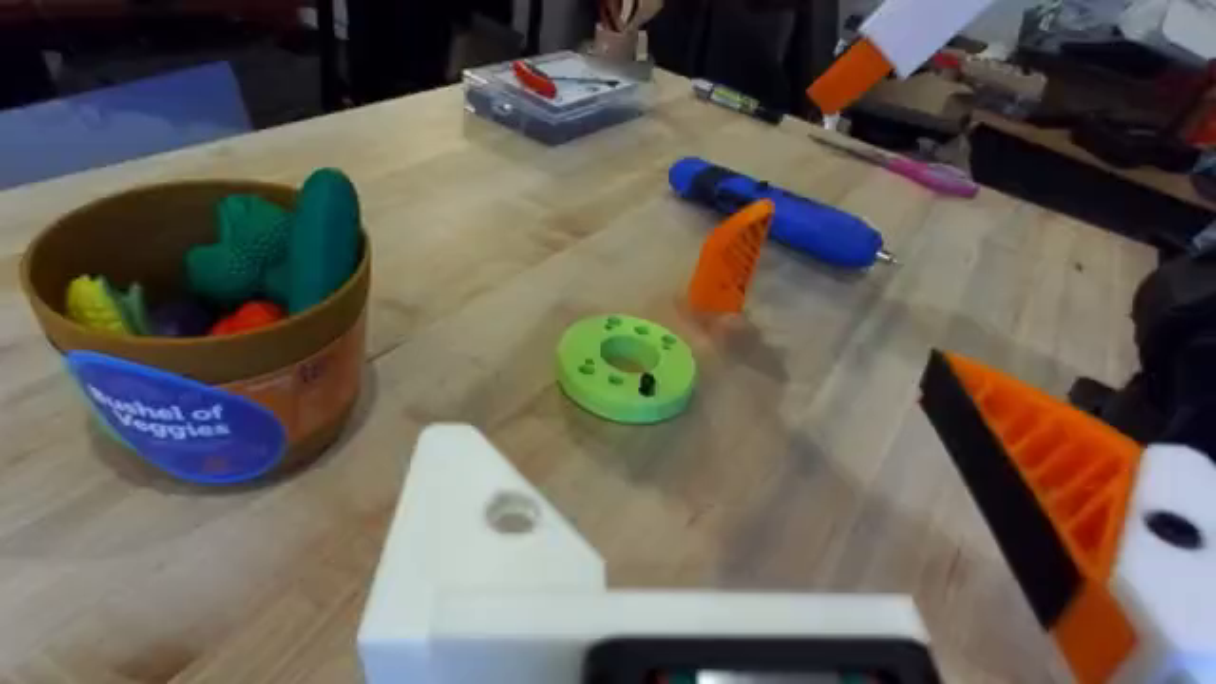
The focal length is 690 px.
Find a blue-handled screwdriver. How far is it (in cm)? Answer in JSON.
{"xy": [812, 228], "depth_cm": 59.8}
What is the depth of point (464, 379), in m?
0.42
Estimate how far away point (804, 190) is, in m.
0.75
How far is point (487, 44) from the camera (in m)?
2.36
